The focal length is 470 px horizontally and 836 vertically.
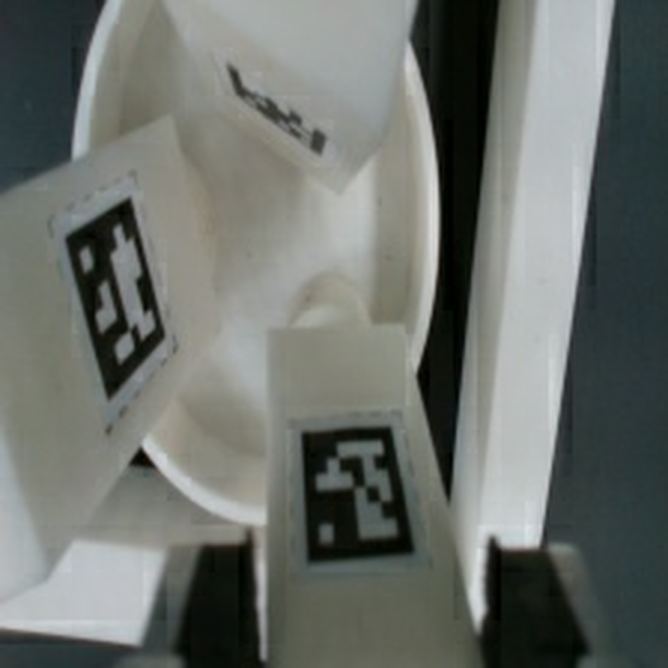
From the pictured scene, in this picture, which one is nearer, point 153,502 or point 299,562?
point 299,562

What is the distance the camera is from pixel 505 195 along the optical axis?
0.127 meters

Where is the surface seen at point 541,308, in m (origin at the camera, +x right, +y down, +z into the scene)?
(0.056, -0.003, 0.131)

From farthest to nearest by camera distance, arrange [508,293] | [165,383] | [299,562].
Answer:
[508,293] > [165,383] > [299,562]

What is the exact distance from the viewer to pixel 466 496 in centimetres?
15.1

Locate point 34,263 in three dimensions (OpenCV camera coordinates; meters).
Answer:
(-0.052, -0.006, 0.080)

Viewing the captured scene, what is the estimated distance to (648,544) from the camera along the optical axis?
17.9 centimetres

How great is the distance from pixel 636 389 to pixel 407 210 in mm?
92

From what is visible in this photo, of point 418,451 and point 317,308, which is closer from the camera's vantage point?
point 418,451

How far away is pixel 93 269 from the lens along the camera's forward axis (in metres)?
0.092

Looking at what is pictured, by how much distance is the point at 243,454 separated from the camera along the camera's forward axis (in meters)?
0.160

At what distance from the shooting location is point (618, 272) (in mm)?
161

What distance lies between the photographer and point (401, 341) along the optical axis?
114 mm

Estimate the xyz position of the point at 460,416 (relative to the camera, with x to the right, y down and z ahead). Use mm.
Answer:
(42, 17, 161)

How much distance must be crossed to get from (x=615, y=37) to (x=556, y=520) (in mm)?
96

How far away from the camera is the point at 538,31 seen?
0.118 m

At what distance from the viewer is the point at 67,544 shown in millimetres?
81

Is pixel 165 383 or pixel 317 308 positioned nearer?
pixel 165 383

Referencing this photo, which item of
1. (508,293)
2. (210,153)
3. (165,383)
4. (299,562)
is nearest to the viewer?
(299,562)

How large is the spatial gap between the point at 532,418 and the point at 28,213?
12.5cm

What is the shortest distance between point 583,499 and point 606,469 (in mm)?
10

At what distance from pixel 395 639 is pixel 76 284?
0.067 m

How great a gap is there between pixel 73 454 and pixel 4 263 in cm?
2.1
